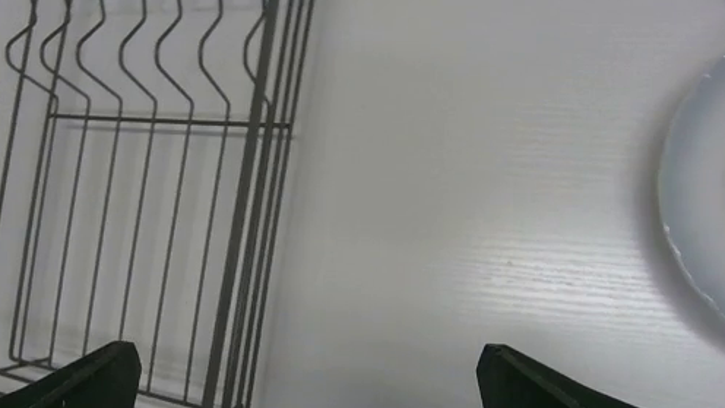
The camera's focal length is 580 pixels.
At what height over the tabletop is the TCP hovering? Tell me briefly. The drop is 8.5 in.
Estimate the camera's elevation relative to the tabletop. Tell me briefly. It's 14.0 in up.
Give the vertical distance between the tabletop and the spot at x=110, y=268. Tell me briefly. Its height is 0.0 in.
